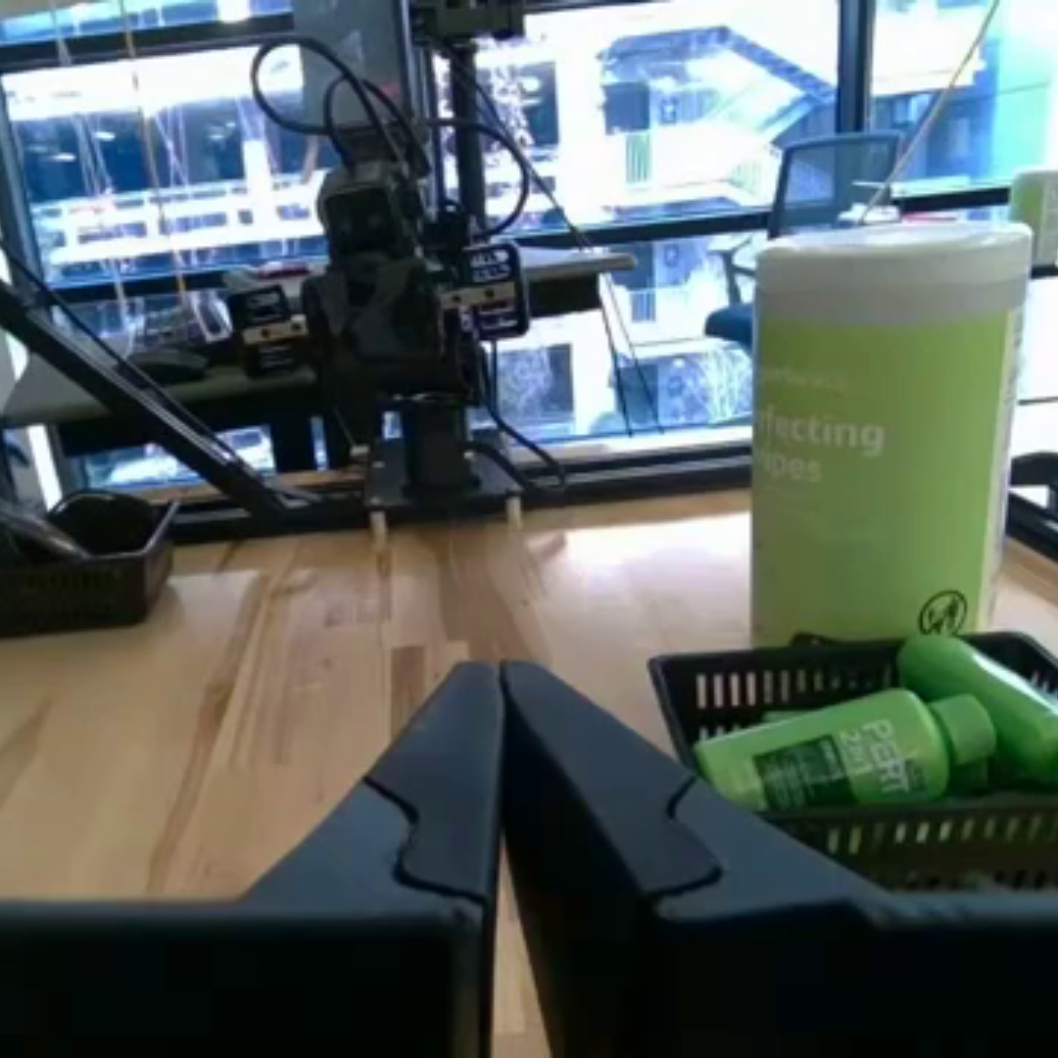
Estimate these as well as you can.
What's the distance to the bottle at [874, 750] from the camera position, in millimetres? 315
